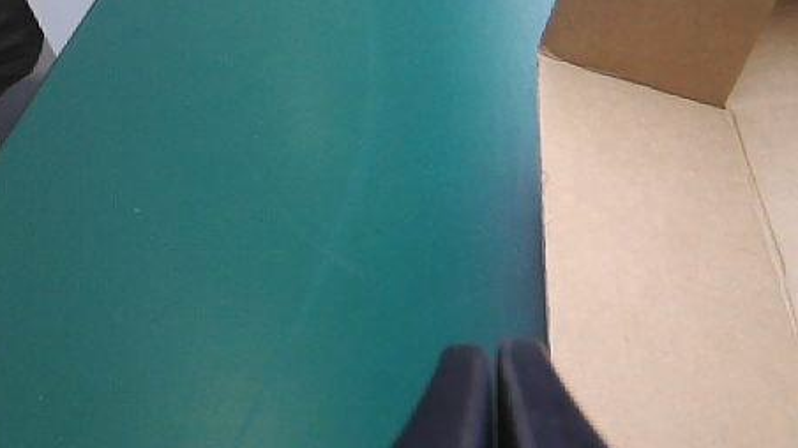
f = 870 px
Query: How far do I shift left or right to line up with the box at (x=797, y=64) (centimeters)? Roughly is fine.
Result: right 15
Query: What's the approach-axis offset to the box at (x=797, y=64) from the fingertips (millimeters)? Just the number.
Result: 313
